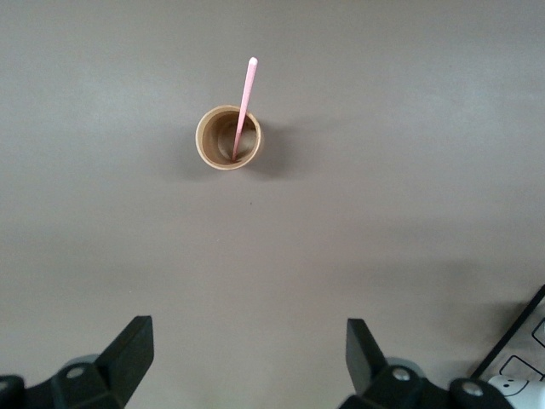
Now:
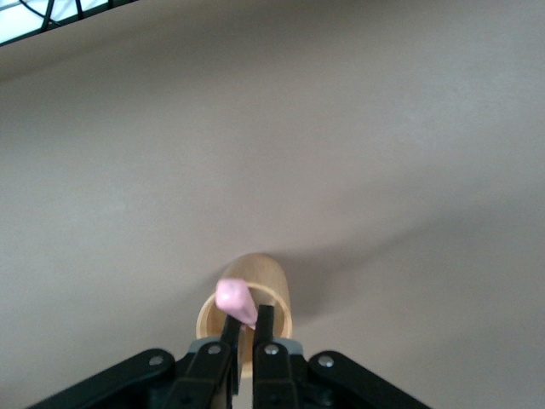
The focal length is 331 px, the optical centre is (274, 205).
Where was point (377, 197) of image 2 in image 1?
[349, 105]
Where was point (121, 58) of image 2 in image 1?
out of view
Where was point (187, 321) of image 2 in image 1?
[182, 151]
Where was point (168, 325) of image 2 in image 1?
[167, 149]
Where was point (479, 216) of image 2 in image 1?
[416, 145]
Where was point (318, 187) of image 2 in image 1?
[309, 83]
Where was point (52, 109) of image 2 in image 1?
out of view
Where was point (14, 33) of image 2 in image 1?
out of view
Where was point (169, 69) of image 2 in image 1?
out of view
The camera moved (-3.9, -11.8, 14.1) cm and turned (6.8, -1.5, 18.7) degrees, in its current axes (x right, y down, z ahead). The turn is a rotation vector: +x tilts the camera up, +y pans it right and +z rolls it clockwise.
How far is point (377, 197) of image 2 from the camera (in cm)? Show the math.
In image 1: (349, 105)
Lens distortion: small
Corrected for the turn = (349, 105) rotated by (-6.8, 1.5, -18.7) degrees = (327, 126)
Parallax in y = 126 - 197 = -71 px
Pixels from centre = 126 - 205 = -79 px
Depth = (focal length * move down - pixels from centre * move ahead) / parallax = (331 * (-11.8) - (-79) * 14.1) / (-71) = (-3905.8 - (-1113.9)) / (-71) = -2791.9 / (-71) = 39.3 cm
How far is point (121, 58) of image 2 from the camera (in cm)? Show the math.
In image 1: out of view, so can't triangulate
Depth by eye ≈ 38.6 cm
